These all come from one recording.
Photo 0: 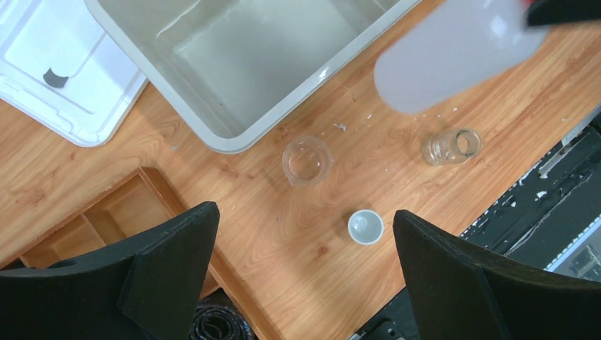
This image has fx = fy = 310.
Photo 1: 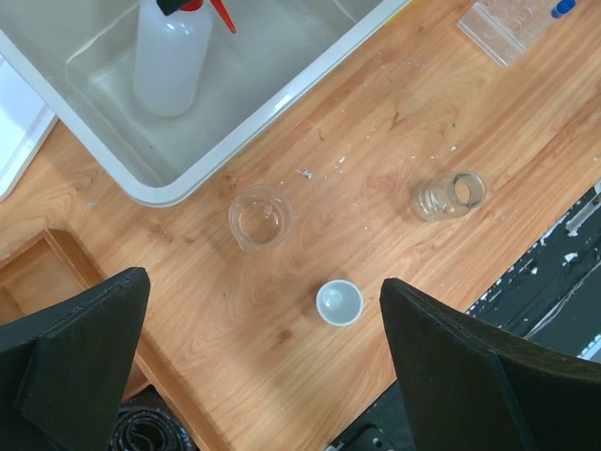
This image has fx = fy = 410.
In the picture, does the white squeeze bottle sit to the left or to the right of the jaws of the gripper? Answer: Left.
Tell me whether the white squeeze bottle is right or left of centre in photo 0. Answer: Right.
